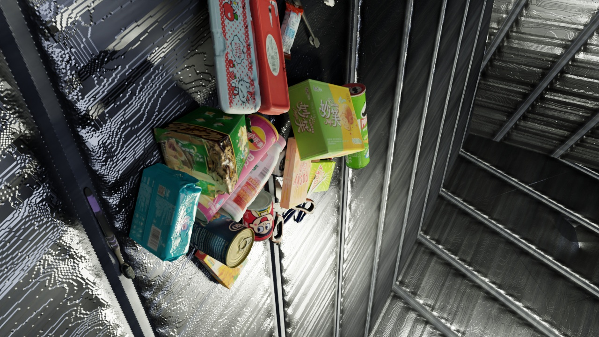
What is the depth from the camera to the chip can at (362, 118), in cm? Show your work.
Edge pixels: (356, 83), (357, 169)
Real span across the line of sight: about 23.2 cm
Apparent span = sqrt((357 - 356)^2 + (169 - 83)^2) = 86 px
Focal length: about 430 px
Depth = focal length * real span / apparent span = 430 * 23.2 / 86 = 116.0 cm
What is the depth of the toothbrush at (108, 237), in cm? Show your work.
Edge pixels: (84, 188), (131, 279)
Real span across the line of sight: about 14.7 cm
Apparent span = sqrt((131 - 84)^2 + (279 - 188)^2) = 102 px
Depth = focal length * real span / apparent span = 430 * 14.7 / 102 = 62.0 cm
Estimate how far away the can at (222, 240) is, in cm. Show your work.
Edge pixels: (194, 222), (249, 252)
Real span across the line of sight: about 11.0 cm
Apparent span = sqrt((249 - 194)^2 + (252 - 222)^2) = 63 px
Depth = focal length * real span / apparent span = 430 * 11.0 / 63 = 75.1 cm
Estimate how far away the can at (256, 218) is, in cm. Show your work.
Edge pixels: (261, 190), (260, 241)
Real span across the line of sight: about 10.6 cm
Apparent span = sqrt((261 - 260)^2 + (241 - 190)^2) = 51 px
Depth = focal length * real span / apparent span = 430 * 10.6 / 51 = 89.4 cm
